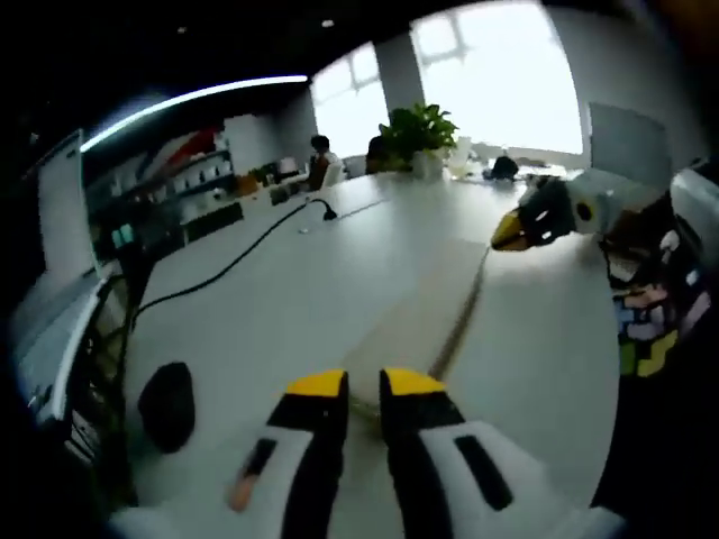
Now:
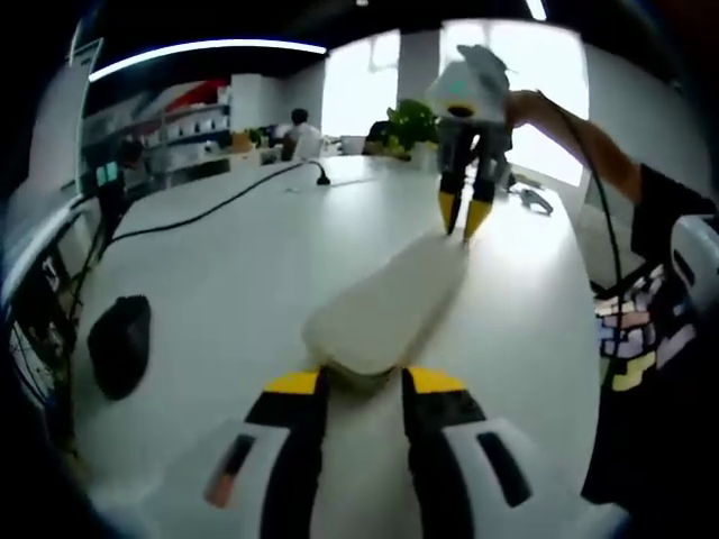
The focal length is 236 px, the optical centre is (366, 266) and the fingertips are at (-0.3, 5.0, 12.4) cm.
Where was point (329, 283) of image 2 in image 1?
[357, 319]
